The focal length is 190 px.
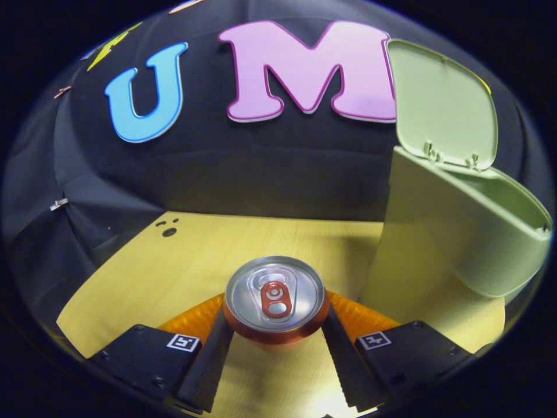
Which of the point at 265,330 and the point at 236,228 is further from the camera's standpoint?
the point at 236,228

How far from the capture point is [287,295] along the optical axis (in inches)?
3.55

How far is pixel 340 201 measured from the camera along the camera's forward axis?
0.471 meters

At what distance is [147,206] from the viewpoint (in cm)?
62.5

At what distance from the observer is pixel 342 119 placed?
0.309 m

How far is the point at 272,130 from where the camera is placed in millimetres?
354

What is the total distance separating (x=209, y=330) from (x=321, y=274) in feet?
1.083

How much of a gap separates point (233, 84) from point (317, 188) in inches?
13.32

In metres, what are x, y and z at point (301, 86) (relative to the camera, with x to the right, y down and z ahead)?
(0.045, -0.261, 0.274)

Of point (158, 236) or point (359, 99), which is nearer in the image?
point (359, 99)

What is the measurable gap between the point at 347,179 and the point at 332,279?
10.18 inches

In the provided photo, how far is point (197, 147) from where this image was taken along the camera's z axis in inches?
15.91

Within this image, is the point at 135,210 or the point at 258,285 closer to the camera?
the point at 258,285

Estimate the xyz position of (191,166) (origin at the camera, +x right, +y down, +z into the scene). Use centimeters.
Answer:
(-23.4, -13.3, 45.3)

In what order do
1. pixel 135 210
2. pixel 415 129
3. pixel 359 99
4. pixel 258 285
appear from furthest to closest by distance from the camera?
pixel 135 210 → pixel 359 99 → pixel 415 129 → pixel 258 285

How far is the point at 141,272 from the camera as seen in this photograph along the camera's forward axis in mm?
376

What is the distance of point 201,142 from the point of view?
0.392 meters

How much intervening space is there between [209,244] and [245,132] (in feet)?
1.147

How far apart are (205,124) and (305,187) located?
0.964 feet

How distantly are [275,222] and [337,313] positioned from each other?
0.472 metres

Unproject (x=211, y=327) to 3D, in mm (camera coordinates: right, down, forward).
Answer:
(-38, 76, 80)

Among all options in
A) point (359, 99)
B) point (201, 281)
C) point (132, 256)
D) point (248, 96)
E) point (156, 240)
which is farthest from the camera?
point (156, 240)

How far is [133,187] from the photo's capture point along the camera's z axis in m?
0.529
